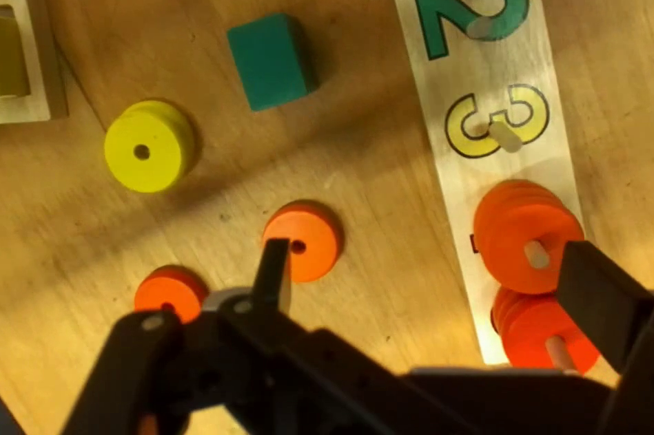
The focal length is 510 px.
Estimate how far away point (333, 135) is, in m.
0.23
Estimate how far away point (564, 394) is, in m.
0.09
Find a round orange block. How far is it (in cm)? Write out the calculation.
Pixel: (301, 222)
Edge pixels: (282, 208), (330, 270)
Size in the image = √((330 - 282)² + (270 - 208)²) = 78 px
Physical size ≈ 3.6 cm
Distance = focal length · physical size / size in the image = 510 · 3.6 / 78 = 23.5 cm
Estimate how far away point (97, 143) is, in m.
0.24
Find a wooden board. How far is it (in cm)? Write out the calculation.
Pixel: (485, 79)
Edge pixels: (433, 153), (563, 122)
Size in the image = √((563 - 433)² + (153 - 122)²) = 134 px
Physical size ≈ 5.3 cm
Distance = focal length · physical size / size in the image = 510 · 5.3 / 134 = 20.2 cm
